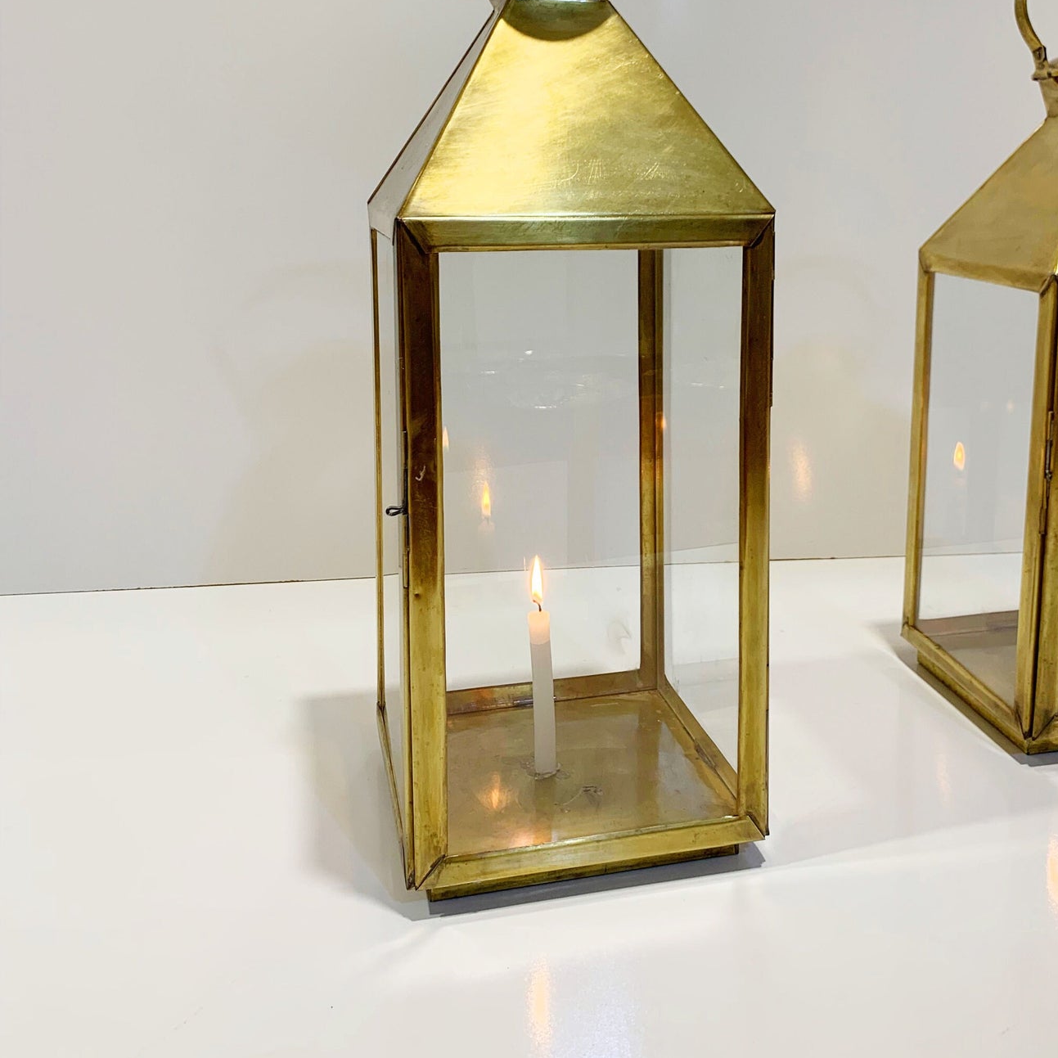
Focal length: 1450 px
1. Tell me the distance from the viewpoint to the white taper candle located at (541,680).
About 0.715 m
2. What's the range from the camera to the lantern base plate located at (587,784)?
About 0.732 m
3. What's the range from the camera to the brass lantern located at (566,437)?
About 0.706 m
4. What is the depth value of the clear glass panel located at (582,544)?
About 0.720 m
